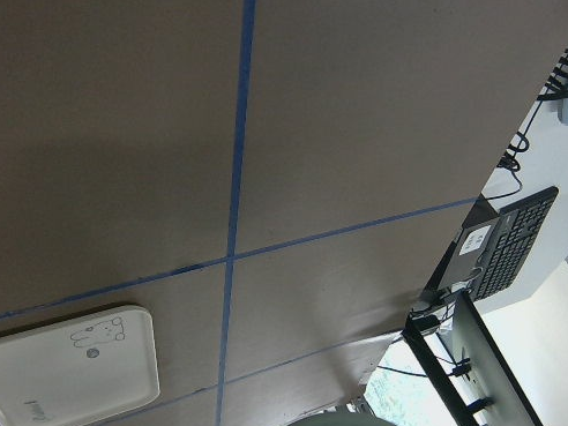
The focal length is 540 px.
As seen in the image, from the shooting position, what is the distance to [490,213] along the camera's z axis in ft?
3.33

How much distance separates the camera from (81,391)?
2.607 feet

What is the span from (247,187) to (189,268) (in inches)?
5.68

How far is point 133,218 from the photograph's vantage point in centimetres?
56.2

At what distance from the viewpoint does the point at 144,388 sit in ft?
2.85

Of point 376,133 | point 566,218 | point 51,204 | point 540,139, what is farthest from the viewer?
point 566,218

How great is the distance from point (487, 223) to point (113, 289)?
2.301 feet

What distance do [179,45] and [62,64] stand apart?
88 mm

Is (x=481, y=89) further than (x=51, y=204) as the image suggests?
Yes

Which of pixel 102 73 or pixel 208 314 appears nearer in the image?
pixel 102 73

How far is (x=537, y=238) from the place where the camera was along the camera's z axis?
134.2cm

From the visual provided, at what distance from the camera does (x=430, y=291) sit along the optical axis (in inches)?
47.37

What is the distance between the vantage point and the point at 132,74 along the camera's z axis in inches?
17.16

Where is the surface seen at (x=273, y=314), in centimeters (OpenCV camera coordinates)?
(-1.7, 16.2, 85.2)

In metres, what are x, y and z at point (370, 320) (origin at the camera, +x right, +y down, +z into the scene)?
(0.167, 0.209, 1.029)

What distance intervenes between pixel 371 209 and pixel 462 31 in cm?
26.4

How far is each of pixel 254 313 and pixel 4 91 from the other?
51.0 centimetres

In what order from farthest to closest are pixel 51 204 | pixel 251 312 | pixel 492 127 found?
pixel 251 312 > pixel 492 127 > pixel 51 204

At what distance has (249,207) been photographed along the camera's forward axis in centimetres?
62.2

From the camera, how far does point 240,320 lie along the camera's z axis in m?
0.82

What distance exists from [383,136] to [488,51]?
14.2 centimetres

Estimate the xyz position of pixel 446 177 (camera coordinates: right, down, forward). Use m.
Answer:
(0.225, -0.050, 0.737)

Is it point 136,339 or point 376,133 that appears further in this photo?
point 136,339
